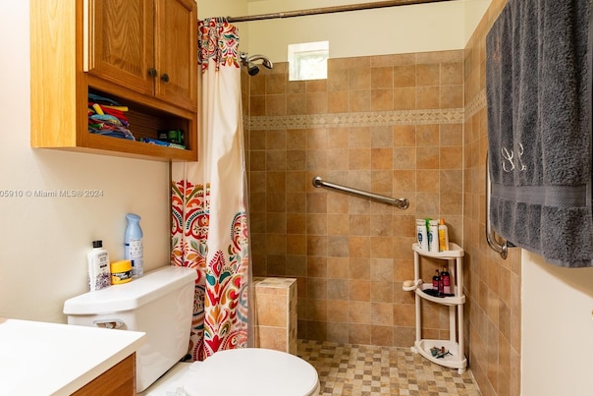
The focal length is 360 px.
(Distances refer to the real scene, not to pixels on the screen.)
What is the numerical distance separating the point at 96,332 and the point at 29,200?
464mm

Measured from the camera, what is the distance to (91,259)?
1.23m

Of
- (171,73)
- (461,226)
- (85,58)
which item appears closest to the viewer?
(85,58)

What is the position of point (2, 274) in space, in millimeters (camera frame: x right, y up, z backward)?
(-804, -209, -969)

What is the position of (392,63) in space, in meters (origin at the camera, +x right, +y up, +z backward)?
(0.66, 0.92, -2.45)

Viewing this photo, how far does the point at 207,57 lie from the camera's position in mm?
1636

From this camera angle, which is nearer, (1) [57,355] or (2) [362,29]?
(1) [57,355]

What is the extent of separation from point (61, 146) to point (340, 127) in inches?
72.8

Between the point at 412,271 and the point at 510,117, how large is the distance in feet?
5.06

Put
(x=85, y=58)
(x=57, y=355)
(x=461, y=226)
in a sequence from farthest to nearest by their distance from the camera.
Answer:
(x=461, y=226), (x=85, y=58), (x=57, y=355)

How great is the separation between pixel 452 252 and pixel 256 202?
137cm

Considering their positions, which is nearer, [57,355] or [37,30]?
[57,355]

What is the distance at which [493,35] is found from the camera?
4.18ft

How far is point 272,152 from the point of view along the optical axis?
2664mm

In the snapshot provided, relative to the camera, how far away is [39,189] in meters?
1.06

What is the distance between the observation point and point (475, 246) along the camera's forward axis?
6.85 feet

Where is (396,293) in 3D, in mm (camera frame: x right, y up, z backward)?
(691, -660, -2498)

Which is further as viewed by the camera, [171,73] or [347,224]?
[347,224]

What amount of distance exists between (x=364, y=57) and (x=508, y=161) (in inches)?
63.4

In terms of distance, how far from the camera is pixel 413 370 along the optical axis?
7.15 ft

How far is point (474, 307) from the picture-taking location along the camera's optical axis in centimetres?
209

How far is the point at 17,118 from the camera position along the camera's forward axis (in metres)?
1.00

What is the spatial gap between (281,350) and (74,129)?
1.33 meters
